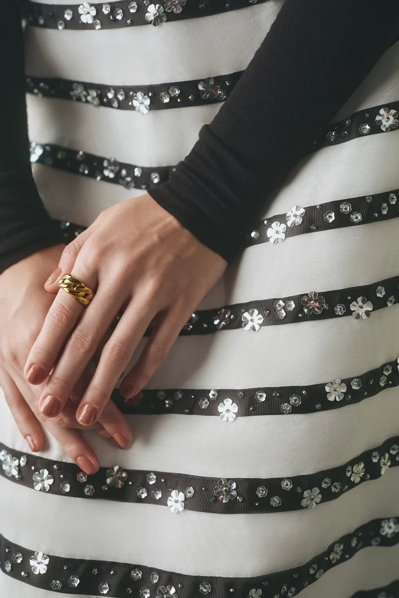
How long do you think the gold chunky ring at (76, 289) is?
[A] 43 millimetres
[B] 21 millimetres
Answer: B
